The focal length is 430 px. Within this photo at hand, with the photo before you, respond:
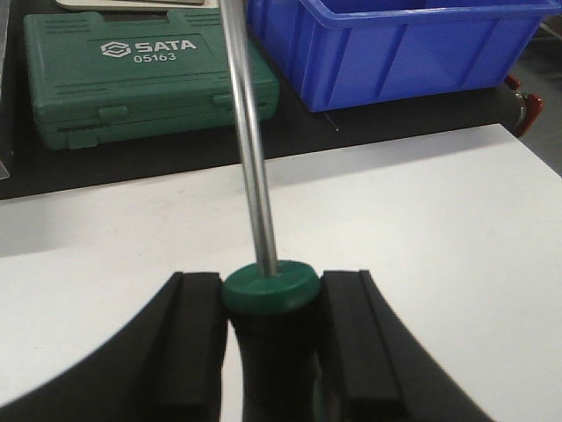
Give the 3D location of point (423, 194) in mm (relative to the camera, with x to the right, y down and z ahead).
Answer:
(243, 7, 690)

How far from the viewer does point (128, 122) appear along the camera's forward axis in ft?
1.974

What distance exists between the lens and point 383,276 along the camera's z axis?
56.9cm

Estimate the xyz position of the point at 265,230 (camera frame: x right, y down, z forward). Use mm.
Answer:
(-1, 11, 118)

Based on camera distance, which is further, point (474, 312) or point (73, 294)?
point (474, 312)

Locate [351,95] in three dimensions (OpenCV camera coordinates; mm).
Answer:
(137, -161, 736)

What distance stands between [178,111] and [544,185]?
0.623 m

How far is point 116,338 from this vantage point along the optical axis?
0.083m

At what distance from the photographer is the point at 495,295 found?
1.873 feet

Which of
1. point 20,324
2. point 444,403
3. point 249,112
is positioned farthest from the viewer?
point 20,324

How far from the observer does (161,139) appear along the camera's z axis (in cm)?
64.5

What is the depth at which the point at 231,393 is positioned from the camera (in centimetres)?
44.3

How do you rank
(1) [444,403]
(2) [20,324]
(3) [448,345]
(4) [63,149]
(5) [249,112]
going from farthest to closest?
(4) [63,149] → (3) [448,345] → (2) [20,324] → (5) [249,112] → (1) [444,403]

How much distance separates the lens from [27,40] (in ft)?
2.100

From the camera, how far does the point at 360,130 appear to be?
2.481ft

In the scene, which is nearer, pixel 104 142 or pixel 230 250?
pixel 230 250

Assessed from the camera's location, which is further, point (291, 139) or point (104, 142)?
point (291, 139)

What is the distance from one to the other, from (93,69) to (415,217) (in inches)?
20.18

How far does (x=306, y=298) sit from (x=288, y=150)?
60.9 centimetres

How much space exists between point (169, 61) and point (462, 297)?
525 millimetres

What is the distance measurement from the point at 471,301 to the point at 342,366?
0.554m

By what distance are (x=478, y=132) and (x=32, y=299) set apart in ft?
2.557

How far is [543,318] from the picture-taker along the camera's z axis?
555mm
